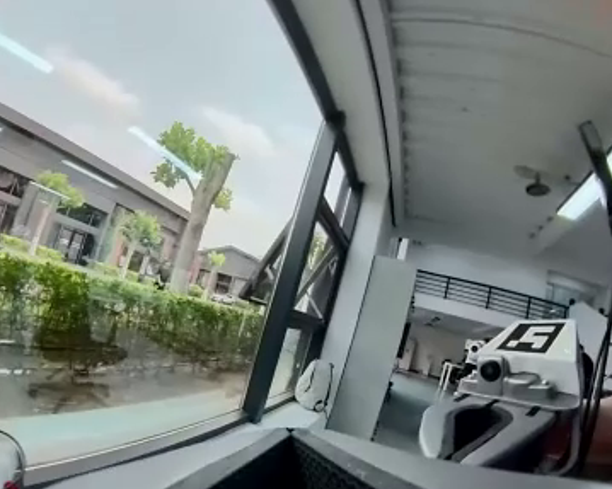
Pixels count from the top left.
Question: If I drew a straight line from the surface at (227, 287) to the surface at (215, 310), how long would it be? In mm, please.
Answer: 107

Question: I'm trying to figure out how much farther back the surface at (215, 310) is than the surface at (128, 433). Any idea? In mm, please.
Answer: 385

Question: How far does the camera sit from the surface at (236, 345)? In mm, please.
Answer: 1025

